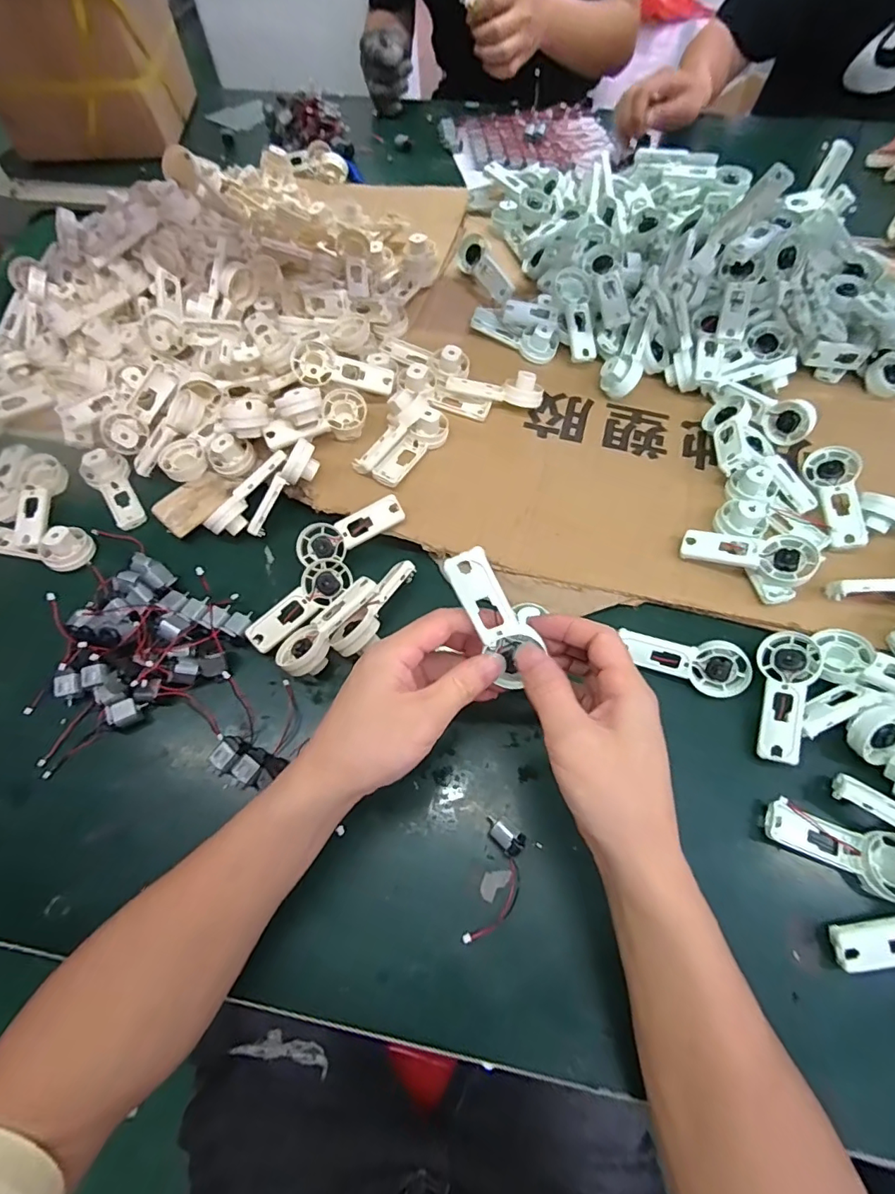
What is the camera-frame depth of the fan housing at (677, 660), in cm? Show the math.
Opposite edges: (631, 658), (752, 672)
True size parallel to the image plane ≈ 9.2 cm
Size in pixels = √((752 - 631)² + (672 - 658)²) = 122 px
Focal length ≈ 510 px
Distance = focal length · true size / size in pixels = 510 · 9.2 / 122 = 38.5 cm
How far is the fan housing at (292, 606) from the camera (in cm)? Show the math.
Opposite edges: (249, 643), (344, 562)
True size parallel to the image plane ≈ 10.0 cm
Size in pixels = √((344 - 249)² + (643 - 562)²) = 125 px
Distance = focal length · true size / size in pixels = 510 · 10.0 / 125 = 40.8 cm
